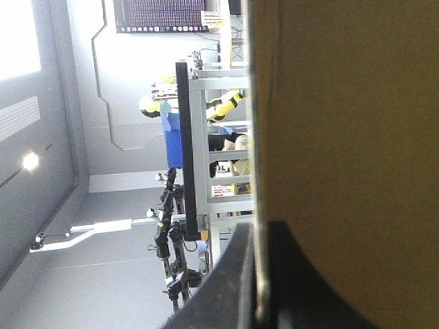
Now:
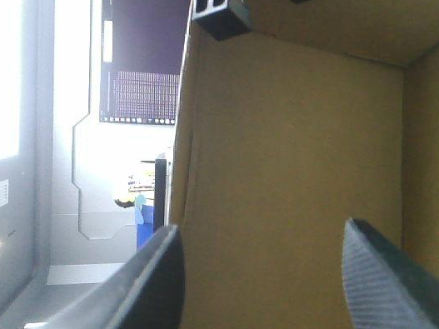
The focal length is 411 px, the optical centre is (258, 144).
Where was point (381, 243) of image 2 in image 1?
on the gripper
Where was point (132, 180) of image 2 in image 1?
[156, 88]
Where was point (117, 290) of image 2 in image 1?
on the gripper
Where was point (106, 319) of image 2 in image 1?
on the gripper
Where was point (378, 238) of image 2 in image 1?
on the gripper
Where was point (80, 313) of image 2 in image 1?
on the gripper
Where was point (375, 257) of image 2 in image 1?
on the gripper
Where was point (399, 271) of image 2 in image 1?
on the gripper
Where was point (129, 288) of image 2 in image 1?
on the gripper
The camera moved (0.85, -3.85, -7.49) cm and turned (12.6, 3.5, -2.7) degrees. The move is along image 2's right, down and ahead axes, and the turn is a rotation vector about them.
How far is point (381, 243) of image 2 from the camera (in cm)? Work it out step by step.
Match in image 1: it moves with the camera, so can't triangulate
Depth: about 10.1 cm
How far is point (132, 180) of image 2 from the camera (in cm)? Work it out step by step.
Match in image 1: (156, 88)
Lens distortion: small
Without the rotation = (156, 88) rotated by (-12.6, -3.5, 2.7) degrees = (130, 173)
Shift in y = 173 - 180 = -7 px, too small to triangulate
Depth: about 228.1 cm
